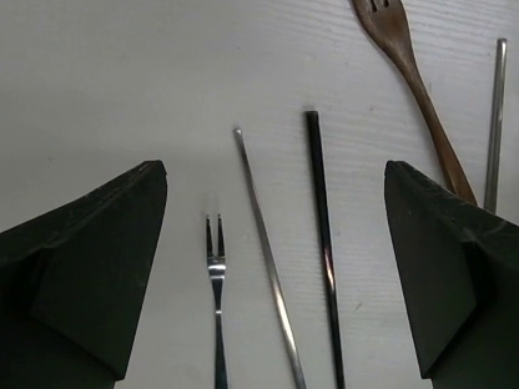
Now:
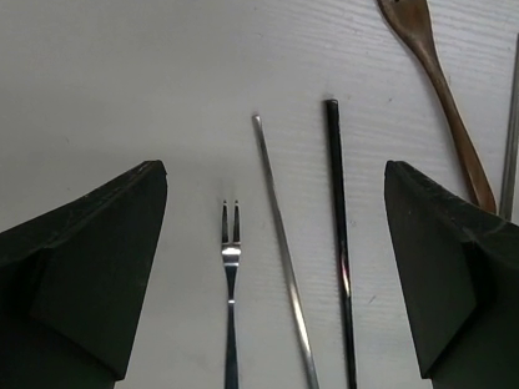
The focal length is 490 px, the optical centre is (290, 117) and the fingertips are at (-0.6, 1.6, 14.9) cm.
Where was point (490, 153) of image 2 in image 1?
[472, 159]
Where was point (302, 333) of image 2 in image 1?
[289, 341]
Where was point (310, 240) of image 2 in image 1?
[294, 250]
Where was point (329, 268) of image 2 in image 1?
[315, 277]
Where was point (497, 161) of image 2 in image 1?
[479, 167]
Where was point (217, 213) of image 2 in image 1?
[201, 227]
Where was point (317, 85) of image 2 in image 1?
[297, 96]
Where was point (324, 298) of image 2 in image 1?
[311, 307]
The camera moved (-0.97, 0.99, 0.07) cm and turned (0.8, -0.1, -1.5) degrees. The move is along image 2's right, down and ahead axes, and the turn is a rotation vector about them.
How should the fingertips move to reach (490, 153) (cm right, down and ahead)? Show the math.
Same point in image 1: (472, 159)
Lens distortion: small
Without the rotation = (472, 159) rotated by (-0.8, 0.1, 1.5) degrees = (472, 171)
Parallax in x = 472 − 490 = -18 px
Pixels from centre = 472 − 290 = 182 px
Depth = (focal length × move right − pixels from centre × move ahead) ÷ parallax = (490 × (-0.97) − 182 × 0.07) ÷ (-18) = (-475.3 − 12.74) ÷ (-18) = -488.04 ÷ (-18) = 27.1 cm
Right of the camera = (x − centre x) × depth ÷ focal length = (490 − 290) × 27.1 ÷ 490 = 11.1 cm
Down from the camera = (y − centre y) × depth ÷ focal length = (153 − 117) × 27.1 ÷ 490 = 2.0 cm
From the fingertips = (right, down, depth) − fingertips = (11.1, 2.0, 27.1) − (-0.6, 1.6, 14.9) = (11.7, 0.4, 12.2) cm
If I closed now, would that point be between the fingertips? no
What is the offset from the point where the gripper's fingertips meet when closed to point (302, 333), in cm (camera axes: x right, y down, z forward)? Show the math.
Same point in image 1: (289, 341)
Lens distortion: small
Without the rotation = (289, 341) rotated by (-0.8, 0.1, 1.5) degrees = (284, 349)
Parallax in x = 284 − 302 = -18 px
Pixels from centre = 284 − 290 = -6 px
Depth = (focal length × move right − pixels from centre × move ahead) ÷ parallax = (490 × (-0.97) − (-6) × 0.07) ÷ (-18) = (-475.3 − (-0.42)) ÷ (-18) = -474.88 ÷ (-18) = 26.4 cm
Right of the camera = (x − centre x) × depth ÷ focal length = (302 − 290) × 26.4 ÷ 490 = 0.6 cm
Down from the camera = (y − centre y) × depth ÷ focal length = (333 − 117) × 26.4 ÷ 490 = 11.6 cm
From the fingertips = (right, down, depth) − fingertips = (0.6, 11.6, 26.4) − (-0.6, 1.6, 14.9) = (1.2, 10.0, 11.5) cm
If I closed now, would that point be between the fingertips? no
